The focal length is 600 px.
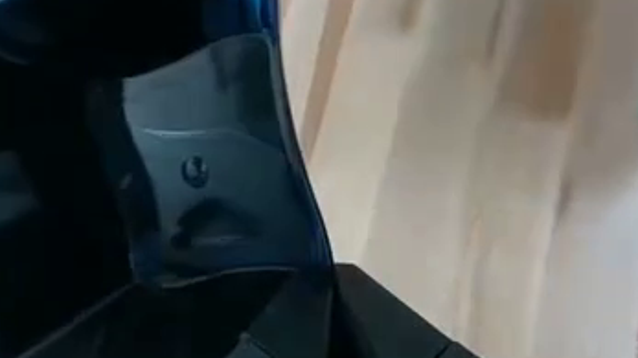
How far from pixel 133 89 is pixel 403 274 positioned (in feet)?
0.69

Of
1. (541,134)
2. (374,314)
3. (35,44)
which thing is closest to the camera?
(374,314)

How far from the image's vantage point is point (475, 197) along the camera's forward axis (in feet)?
1.04

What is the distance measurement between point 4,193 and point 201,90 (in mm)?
52

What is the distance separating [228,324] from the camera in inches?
5.28

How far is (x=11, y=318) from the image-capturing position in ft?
0.44

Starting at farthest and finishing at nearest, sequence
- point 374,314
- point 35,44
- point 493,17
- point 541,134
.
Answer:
point 493,17, point 541,134, point 35,44, point 374,314

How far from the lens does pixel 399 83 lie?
35.0cm

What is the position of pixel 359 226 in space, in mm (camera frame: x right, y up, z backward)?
(22, -27, -332)

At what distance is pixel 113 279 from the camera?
0.488ft

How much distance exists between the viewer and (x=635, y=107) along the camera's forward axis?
0.31 meters

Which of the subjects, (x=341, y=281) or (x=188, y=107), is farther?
(x=188, y=107)

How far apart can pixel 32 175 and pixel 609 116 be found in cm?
27.6

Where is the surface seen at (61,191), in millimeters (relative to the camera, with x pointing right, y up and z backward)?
(-63, -3, -142)

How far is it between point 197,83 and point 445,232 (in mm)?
210

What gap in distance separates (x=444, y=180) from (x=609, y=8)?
12.6 centimetres

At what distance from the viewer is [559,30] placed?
33.0 centimetres

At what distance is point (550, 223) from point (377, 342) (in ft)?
0.82

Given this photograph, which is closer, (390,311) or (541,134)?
(390,311)

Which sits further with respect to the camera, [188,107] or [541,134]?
[541,134]

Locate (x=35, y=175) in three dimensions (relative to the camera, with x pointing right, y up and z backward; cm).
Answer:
(-6.8, 0.1, -13.8)

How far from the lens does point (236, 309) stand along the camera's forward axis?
0.14m

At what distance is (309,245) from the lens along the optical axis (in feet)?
0.43
